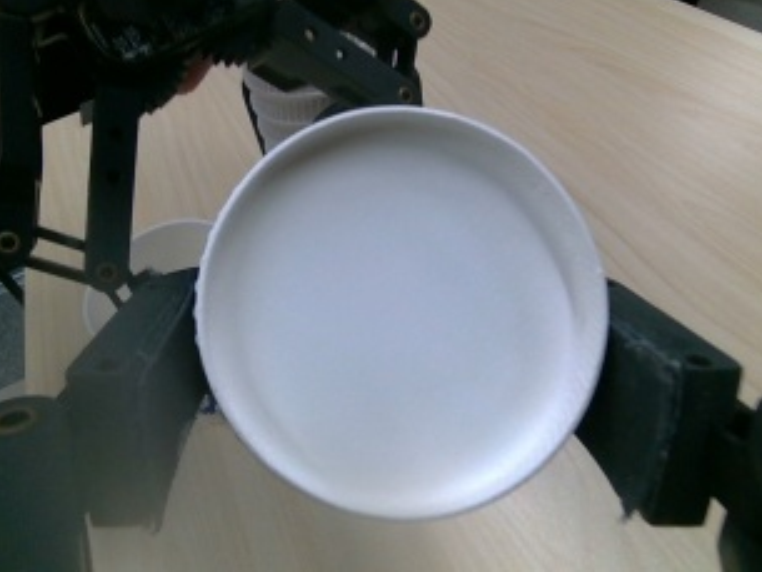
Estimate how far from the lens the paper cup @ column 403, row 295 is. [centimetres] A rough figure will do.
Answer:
8 centimetres
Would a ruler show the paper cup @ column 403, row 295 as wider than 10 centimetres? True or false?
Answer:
false
